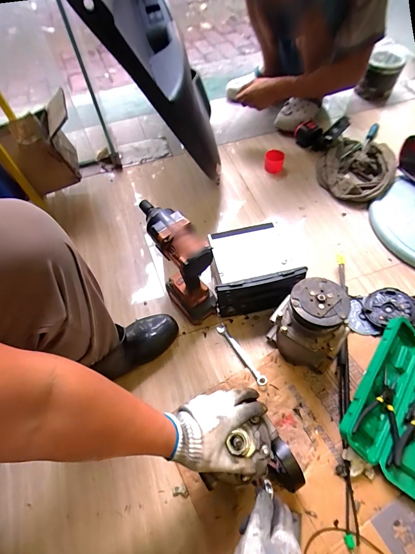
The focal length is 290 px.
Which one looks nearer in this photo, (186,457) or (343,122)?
(186,457)

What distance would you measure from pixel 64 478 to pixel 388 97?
1.81m

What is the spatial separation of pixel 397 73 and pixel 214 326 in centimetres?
135.2

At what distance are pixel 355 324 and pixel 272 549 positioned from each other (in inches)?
20.26

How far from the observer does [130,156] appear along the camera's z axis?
1050 millimetres

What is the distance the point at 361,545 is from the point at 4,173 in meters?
1.06

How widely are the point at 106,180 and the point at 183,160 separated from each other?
30.6 cm

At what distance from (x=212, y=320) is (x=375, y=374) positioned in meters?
0.36

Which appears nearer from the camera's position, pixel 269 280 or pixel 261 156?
pixel 269 280

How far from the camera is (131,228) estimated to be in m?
0.97

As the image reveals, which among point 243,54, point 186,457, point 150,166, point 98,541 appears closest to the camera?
point 186,457

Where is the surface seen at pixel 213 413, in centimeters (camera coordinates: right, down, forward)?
(0.9, 20.9, 44.7)

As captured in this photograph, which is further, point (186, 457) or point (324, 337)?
point (324, 337)

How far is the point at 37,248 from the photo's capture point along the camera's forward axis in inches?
10.99

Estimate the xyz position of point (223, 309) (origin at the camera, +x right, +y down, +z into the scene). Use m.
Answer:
(0.037, 0.078, 0.696)

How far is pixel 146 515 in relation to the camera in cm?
54.5

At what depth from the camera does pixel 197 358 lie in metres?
0.68

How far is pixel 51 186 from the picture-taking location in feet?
2.81

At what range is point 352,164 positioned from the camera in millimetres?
1013

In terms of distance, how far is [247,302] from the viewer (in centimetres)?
69.1

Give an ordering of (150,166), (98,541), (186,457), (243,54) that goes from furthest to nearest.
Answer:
(243,54), (150,166), (98,541), (186,457)

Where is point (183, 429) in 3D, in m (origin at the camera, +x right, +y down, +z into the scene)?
(-0.035, 0.224, 0.428)

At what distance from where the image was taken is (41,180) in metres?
0.83
